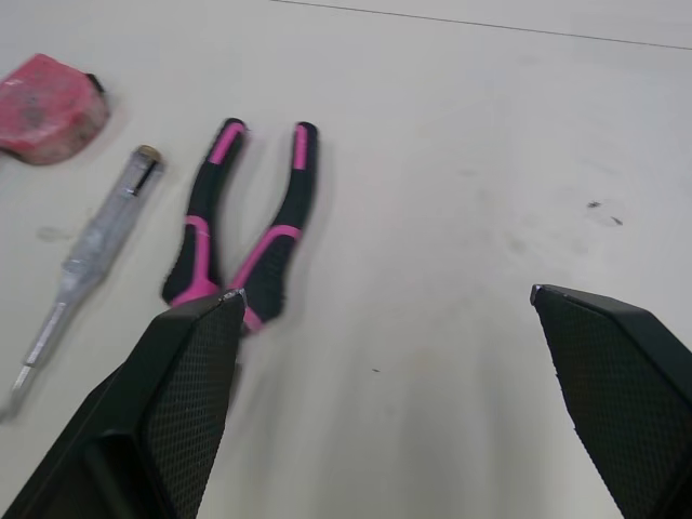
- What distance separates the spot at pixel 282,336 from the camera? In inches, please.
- 6.7 in
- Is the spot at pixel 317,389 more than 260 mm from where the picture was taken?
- no
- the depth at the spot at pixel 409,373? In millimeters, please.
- 161 mm
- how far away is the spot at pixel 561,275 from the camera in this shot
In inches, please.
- 7.0 in
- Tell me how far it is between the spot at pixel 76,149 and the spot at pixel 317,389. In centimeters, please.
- 18.2 cm
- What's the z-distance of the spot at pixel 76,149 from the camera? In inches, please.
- 8.9 in
